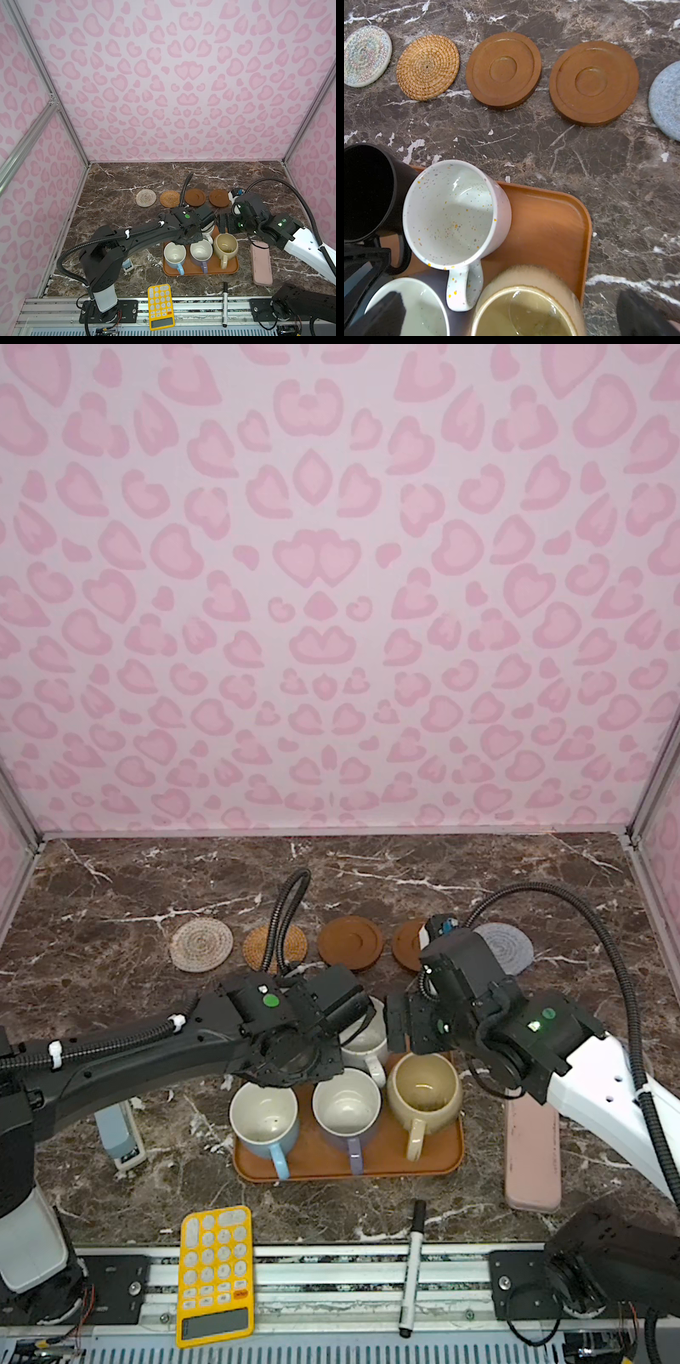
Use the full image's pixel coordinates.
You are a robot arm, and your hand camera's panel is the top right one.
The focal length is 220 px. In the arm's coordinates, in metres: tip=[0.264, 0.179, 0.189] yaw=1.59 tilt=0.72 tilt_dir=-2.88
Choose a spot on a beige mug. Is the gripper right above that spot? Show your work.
Beige mug: pixel (526, 328)
Spot straight below the gripper: (532, 265)
Gap right in the picture ≈ -0.012 m
Gap up in the picture ≈ -0.067 m
Picture right, in the arm's axes = (cos(yaw), sin(yaw)) = (cos(1.59), sin(1.59)) = (-0.019, 1.000)
Picture up, in the arm's axes = (-sin(yaw), cos(yaw)) = (-1.000, -0.019)
Move = gap right × picture right + gap up × picture up = -0.012 × (-0.019, 1.000) + (-0.067) × (-1.000, -0.019) = (0.067, -0.011) m
Goal = tip + move = (0.264, 0.179) + (0.067, -0.011) = (0.331, 0.168) m
Distance to move = √(0.067² + (-0.011)²) = 0.068 m
Lined up (within 0.02 m)? 0.068 ≥ 0.02, so no
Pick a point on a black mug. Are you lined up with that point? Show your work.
Black mug: pixel (355, 190)
Spot straight below the gripper: (532, 265)
Gap right in the picture ≈ -0.195 m
Gap up in the picture ≈ 0.070 m
Picture right, in the arm's axes = (cos(yaw), sin(yaw)) = (cos(1.59), sin(1.59)) = (-0.019, 1.000)
Picture up, in the arm's axes = (-sin(yaw), cos(yaw)) = (-1.000, -0.019)
Move = gap right × picture right + gap up × picture up = -0.195 × (-0.019, 1.000) + 0.070 × (-1.000, -0.019) = (-0.066, -0.196) m
Goal = tip + move = (0.264, 0.179) + (-0.066, -0.196) = (0.198, -0.017) m
Distance to move = √((-0.066)² + (-0.196)²) = 0.207 m
Lined up (within 0.02 m)? 0.207 ≥ 0.02, so no
